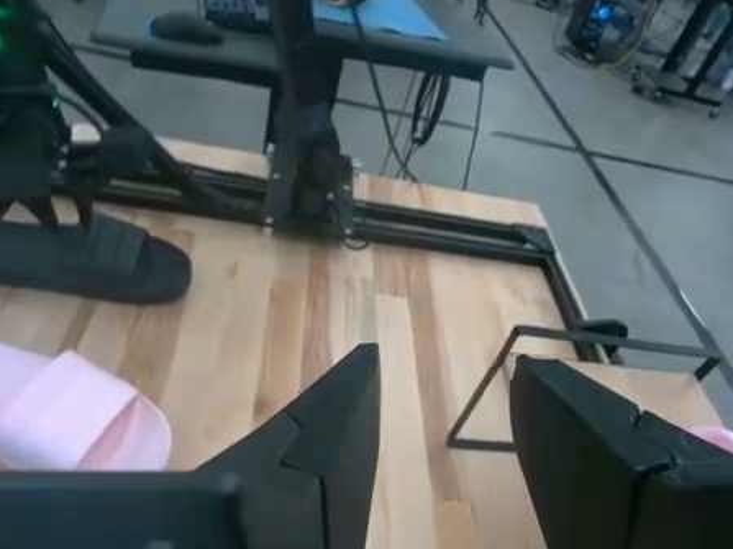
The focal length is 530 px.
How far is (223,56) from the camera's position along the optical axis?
0.987 metres

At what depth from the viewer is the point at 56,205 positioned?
0.689 meters

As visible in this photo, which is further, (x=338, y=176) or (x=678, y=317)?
(x=678, y=317)

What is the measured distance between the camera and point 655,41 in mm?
4992

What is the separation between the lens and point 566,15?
565.1 centimetres

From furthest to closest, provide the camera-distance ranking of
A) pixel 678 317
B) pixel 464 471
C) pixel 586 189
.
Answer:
pixel 586 189
pixel 678 317
pixel 464 471

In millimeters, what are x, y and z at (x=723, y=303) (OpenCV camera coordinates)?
(1666, 138, 2373)

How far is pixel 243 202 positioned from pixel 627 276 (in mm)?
2138

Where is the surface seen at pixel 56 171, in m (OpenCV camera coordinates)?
(-0.268, -0.090, 0.471)

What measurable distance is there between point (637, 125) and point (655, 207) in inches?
49.59

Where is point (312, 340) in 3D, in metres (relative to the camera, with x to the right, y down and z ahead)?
(-0.061, 0.075, 0.613)

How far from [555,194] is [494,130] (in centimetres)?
66.8

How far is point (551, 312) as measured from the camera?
2.424 ft

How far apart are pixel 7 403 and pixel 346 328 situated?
13.18 inches

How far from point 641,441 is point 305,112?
2.001 ft

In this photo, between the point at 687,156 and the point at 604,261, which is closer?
the point at 604,261

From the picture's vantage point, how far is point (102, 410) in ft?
1.458

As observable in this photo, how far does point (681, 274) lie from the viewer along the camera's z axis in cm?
247.3

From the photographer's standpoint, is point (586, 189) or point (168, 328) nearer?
point (168, 328)

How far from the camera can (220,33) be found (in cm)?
101.6

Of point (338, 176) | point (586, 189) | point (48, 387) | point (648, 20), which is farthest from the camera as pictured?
point (648, 20)

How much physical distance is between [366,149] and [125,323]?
214.8 centimetres

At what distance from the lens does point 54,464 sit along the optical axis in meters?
0.413
